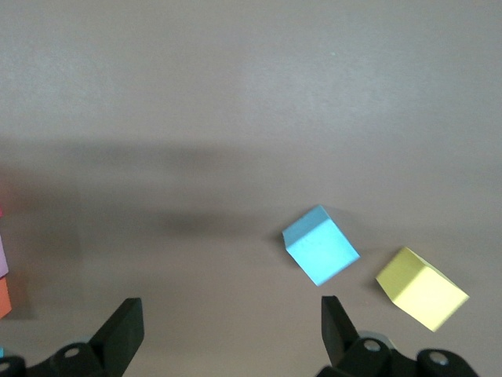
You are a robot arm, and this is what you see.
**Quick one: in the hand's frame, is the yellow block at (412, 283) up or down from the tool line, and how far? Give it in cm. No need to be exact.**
7 centimeters down

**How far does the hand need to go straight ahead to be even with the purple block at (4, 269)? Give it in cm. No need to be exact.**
25 centimeters

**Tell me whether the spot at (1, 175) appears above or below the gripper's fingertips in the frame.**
Above

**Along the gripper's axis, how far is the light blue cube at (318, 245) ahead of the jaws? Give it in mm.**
174 millimeters

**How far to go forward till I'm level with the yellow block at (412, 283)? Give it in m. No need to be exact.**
0.17 meters

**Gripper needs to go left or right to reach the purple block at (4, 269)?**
Left

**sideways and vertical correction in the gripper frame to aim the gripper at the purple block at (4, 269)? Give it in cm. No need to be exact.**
34 centimeters to the left, then 8 centimeters down

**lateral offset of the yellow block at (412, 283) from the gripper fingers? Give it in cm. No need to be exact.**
19 centimeters to the right

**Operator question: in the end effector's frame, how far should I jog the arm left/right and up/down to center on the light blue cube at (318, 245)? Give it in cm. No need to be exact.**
9 centimeters to the right, then 2 centimeters down

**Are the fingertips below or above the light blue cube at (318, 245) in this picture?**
Below

